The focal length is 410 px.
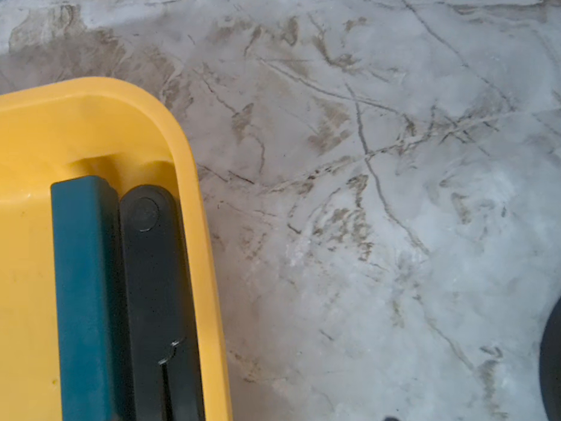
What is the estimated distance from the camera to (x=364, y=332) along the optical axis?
0.212 m

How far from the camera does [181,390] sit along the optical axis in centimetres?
18.3

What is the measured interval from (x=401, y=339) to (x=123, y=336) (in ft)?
0.456

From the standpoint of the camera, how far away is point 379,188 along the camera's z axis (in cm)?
22.5

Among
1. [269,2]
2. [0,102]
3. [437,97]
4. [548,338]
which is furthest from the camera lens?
[269,2]

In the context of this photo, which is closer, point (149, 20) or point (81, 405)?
point (81, 405)

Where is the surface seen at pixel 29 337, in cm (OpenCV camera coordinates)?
(-14.5, 6.8, 22.3)

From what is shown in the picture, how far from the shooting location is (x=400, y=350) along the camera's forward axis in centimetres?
20.8

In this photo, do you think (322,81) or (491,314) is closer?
(491,314)

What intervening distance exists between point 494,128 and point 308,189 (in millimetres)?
103

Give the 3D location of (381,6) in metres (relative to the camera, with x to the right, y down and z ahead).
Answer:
(0.059, -0.113, 0.246)

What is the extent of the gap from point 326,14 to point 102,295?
19.6 cm

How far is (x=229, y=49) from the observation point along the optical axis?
0.250 m

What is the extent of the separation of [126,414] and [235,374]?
5.7cm

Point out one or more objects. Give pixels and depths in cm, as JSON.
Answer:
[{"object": "dark teal pliers", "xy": [153, 300], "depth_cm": 19.2}]

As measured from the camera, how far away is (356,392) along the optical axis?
20.6 centimetres

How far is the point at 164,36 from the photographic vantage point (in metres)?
0.256

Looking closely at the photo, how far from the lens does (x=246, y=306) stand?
219 mm
